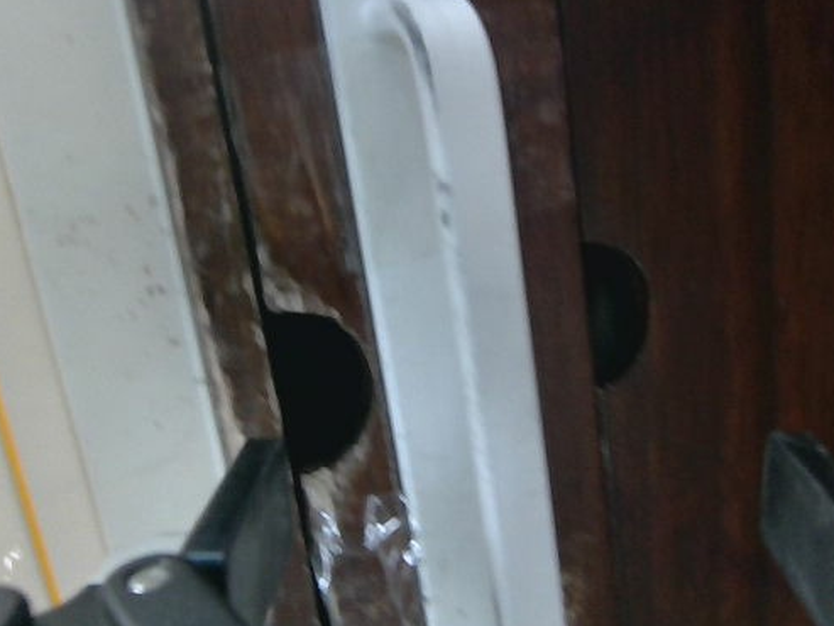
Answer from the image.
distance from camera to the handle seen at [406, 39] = 5.5in
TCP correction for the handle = 0.9in left, 3.1in up
